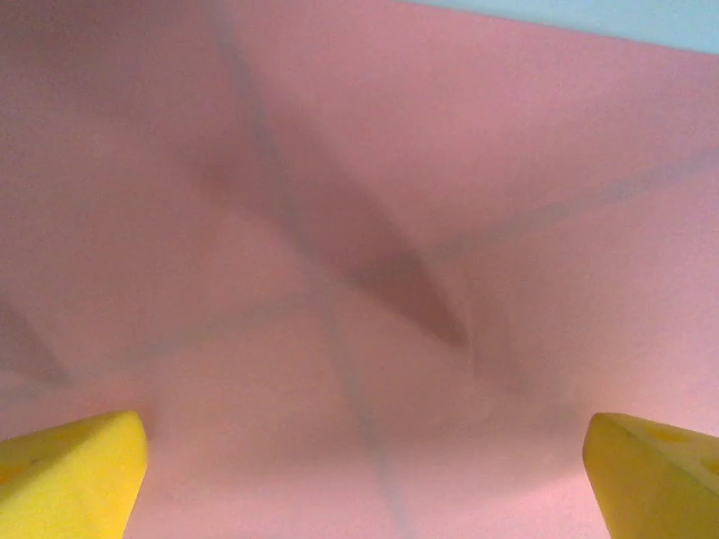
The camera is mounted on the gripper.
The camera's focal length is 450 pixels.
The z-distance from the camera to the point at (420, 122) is 9.1 cm.
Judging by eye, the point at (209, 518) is 10.4 cm from the camera.
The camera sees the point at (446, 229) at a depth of 9.4 cm.
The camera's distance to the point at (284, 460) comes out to 10.2 cm.
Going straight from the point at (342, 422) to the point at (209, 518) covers 4.0 cm.
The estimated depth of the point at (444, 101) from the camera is 9.0 cm.
